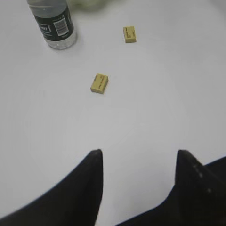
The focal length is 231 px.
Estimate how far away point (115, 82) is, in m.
0.41
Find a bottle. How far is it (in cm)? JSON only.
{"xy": [53, 23], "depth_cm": 38.6}
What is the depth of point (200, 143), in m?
0.36
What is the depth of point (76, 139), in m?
0.36
